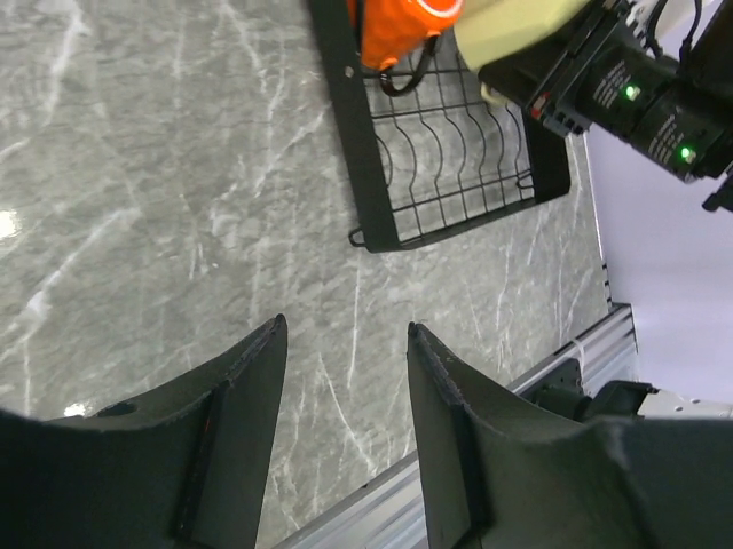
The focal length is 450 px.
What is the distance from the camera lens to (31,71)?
11.43 inches

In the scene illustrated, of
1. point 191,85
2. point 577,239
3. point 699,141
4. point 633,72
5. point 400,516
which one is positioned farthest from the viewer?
point 577,239

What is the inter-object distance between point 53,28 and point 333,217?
0.247 metres

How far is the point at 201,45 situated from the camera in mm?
351

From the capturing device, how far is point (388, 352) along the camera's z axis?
0.466 m

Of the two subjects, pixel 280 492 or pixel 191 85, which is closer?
pixel 191 85

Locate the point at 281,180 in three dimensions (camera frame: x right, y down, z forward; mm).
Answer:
(-73, -85, 393)

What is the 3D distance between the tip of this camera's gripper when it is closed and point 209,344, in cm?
24.5

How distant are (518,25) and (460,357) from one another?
0.345 m

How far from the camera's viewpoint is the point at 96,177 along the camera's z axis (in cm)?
31.3

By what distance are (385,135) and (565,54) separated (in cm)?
17.6

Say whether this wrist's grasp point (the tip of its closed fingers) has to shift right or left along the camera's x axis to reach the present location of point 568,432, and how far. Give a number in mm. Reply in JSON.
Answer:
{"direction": "right", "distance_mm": 25}

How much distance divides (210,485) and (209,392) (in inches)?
0.64

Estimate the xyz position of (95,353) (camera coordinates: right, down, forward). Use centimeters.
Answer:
(-19.0, 5.4, 31.4)

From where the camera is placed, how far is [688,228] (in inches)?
26.01

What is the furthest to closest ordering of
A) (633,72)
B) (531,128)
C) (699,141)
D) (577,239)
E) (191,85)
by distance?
(577,239), (531,128), (191,85), (633,72), (699,141)

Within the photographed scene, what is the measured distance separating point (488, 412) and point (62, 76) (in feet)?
1.165

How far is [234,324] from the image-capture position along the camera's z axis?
371 mm

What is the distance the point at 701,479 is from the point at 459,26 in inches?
17.88

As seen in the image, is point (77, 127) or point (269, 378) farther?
point (77, 127)

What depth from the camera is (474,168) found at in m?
0.535

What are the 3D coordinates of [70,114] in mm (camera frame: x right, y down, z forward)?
(-201, -111, 303)

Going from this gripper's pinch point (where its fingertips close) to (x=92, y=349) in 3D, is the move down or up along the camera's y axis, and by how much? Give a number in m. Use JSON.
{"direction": "down", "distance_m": 0.033}

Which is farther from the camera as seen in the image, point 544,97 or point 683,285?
point 683,285

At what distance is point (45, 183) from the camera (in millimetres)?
295

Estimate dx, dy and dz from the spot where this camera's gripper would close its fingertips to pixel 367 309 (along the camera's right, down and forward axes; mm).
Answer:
(8, 14, 300)

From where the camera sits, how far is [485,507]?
0.061 meters
